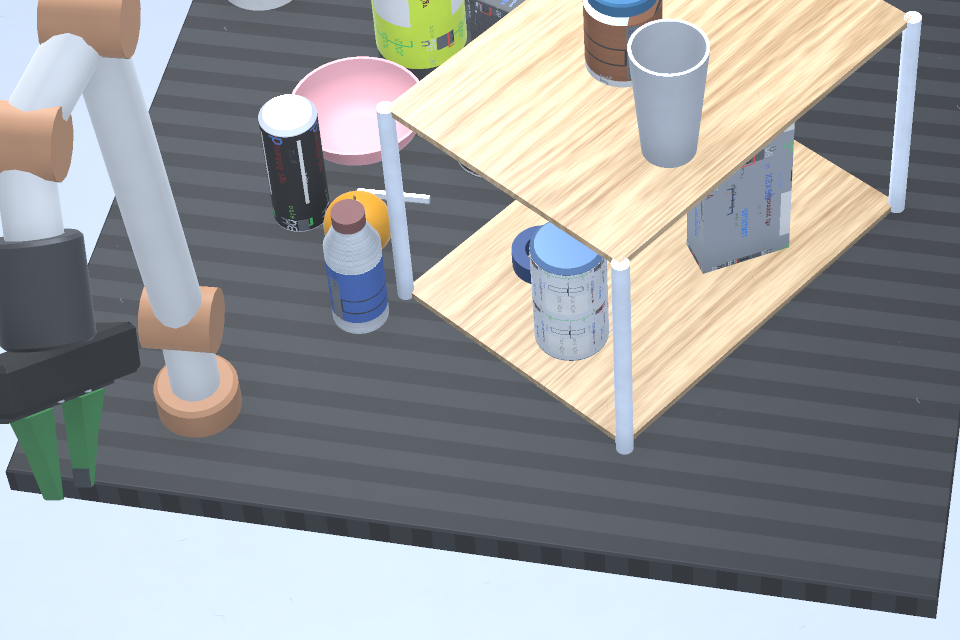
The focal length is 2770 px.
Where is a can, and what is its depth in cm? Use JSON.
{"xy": [294, 162], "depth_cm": 248.9}
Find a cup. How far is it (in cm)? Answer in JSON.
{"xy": [668, 88], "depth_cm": 218.2}
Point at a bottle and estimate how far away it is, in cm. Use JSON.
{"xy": [355, 270], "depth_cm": 241.5}
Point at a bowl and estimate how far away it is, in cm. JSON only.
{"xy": [354, 106], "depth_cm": 265.8}
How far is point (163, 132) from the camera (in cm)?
265.8
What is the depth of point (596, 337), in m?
2.420
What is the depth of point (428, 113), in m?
2.319
